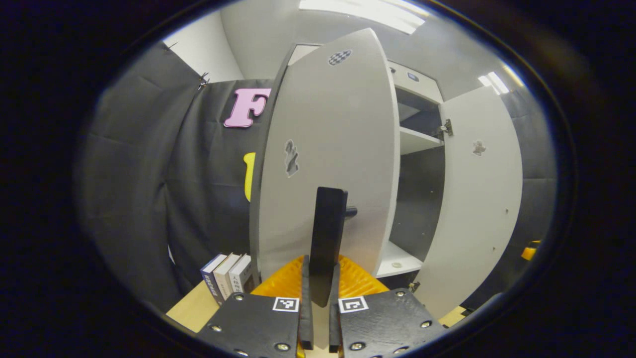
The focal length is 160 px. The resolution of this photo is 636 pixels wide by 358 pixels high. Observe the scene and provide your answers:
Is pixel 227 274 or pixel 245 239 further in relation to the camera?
pixel 245 239

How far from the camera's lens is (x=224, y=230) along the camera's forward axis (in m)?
0.183

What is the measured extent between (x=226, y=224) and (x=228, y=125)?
0.507 feet

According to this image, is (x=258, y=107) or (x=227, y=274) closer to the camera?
(x=227, y=274)

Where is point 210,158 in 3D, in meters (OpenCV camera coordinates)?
(-0.146, -0.034, 0.179)

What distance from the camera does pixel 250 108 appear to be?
187 mm

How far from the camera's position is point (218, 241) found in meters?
0.180

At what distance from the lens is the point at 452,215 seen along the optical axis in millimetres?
89

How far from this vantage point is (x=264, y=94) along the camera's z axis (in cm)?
19.2

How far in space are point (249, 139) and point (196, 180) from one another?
0.102 m

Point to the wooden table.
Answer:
(191, 309)

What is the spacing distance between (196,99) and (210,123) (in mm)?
75

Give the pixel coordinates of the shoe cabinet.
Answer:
(417, 139)

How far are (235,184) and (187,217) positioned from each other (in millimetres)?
102

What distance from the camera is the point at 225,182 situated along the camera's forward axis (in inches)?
7.12

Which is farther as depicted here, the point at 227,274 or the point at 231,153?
the point at 231,153

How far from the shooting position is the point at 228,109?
0.183 meters

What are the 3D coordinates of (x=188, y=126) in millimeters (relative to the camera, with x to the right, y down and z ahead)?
(-201, -96, 170)

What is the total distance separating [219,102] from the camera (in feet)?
0.586
